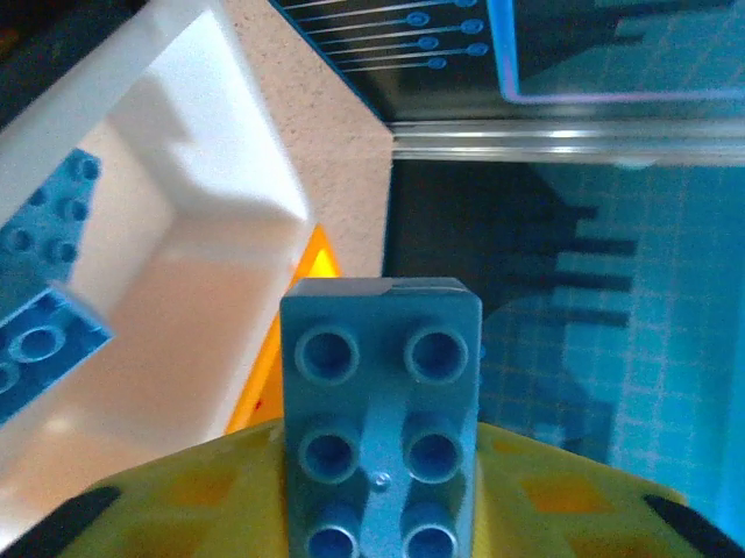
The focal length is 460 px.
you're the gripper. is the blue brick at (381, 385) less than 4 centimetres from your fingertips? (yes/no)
Yes.
